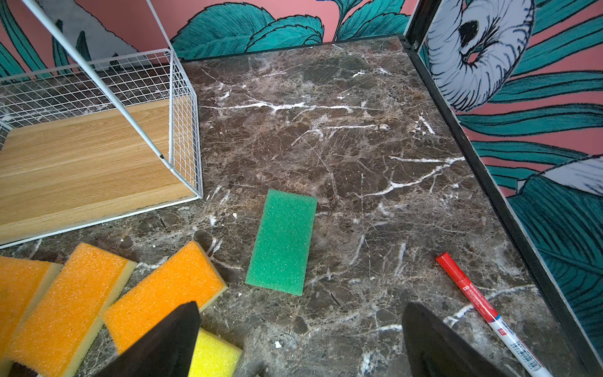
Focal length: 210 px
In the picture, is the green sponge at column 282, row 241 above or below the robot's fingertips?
In the picture, the green sponge at column 282, row 241 is above the robot's fingertips.
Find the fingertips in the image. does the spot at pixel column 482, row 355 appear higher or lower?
The spot at pixel column 482, row 355 is lower in the image.
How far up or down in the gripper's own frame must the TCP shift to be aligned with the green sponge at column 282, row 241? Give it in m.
In the end effector's frame, the vertical correction needed to align with the green sponge at column 282, row 241 is 0.080m down.
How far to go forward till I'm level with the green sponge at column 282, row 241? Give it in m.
Moving straight along its axis, the tool tip reaches the level of the green sponge at column 282, row 241 after 0.150m.
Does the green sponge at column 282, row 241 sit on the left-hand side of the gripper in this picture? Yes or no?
yes
